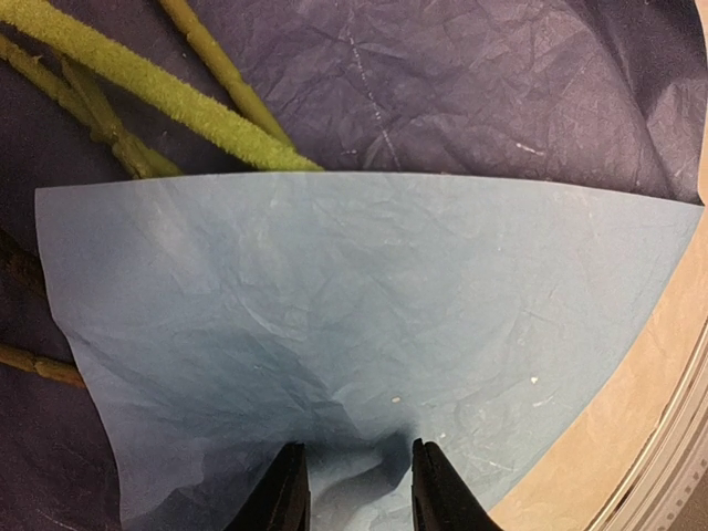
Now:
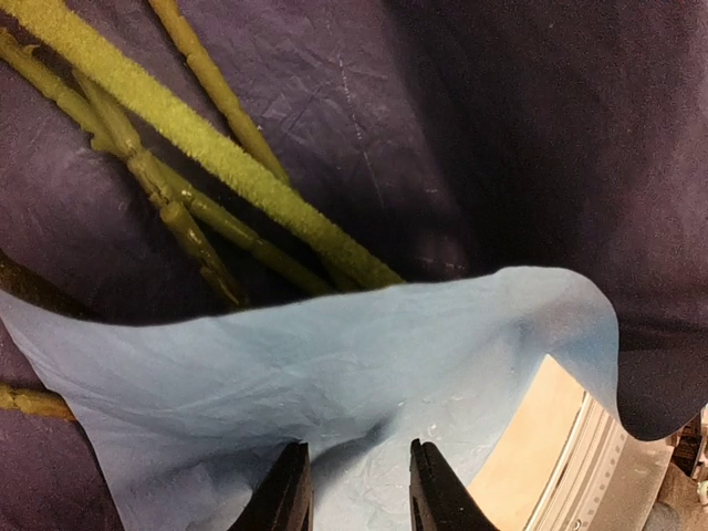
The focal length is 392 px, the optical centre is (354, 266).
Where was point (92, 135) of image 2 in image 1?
[89, 129]
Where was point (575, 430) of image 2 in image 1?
[646, 454]
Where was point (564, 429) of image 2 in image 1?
[632, 452]
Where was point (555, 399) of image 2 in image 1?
[624, 418]
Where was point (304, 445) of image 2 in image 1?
on the gripper
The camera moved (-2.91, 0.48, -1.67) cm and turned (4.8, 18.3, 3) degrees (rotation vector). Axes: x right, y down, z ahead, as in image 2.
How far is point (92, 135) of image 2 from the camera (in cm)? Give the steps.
Match in image 1: (89, 129)
Lens distortion: too large to triangulate
Depth ≈ 7.1 cm
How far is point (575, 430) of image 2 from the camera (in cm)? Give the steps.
Match in image 1: (646, 454)
Lens distortion: too large to triangulate
Depth ≈ 19.4 cm
